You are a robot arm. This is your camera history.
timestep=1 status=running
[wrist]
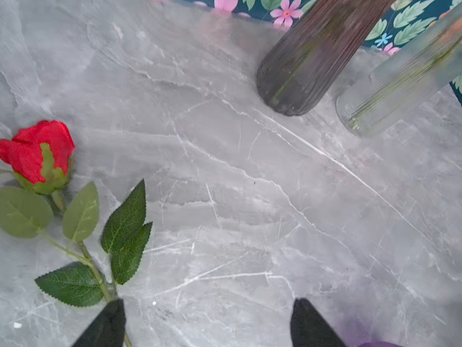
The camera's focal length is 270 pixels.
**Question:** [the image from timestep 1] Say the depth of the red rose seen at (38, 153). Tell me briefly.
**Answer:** Looking through the camera, the red rose seen at (38, 153) is about 9.0 inches away.

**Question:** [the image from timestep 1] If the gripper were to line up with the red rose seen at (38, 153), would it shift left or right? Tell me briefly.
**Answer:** To reach the red rose seen at (38, 153), the hand has to go left.

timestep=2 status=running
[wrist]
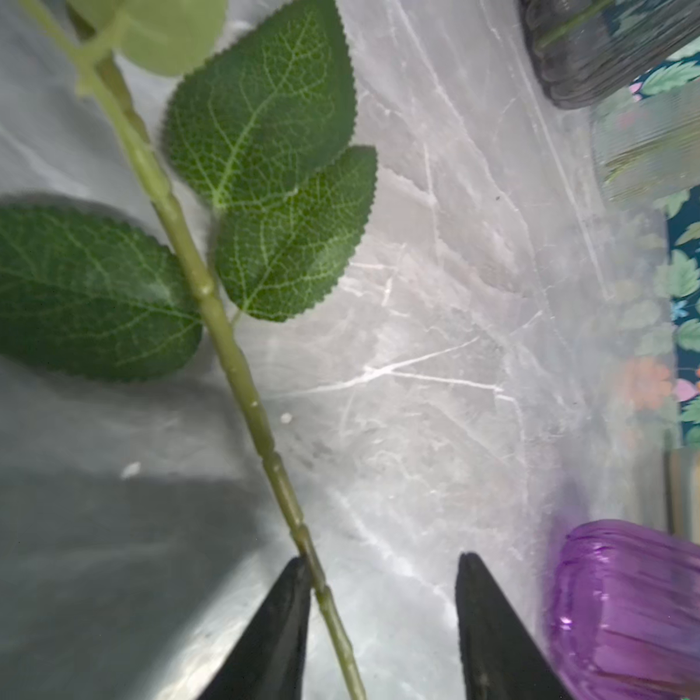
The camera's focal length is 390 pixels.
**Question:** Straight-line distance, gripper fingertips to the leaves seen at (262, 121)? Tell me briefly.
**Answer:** The gap between the jaw tips and the leaves seen at (262, 121) is about 4.3 inches.

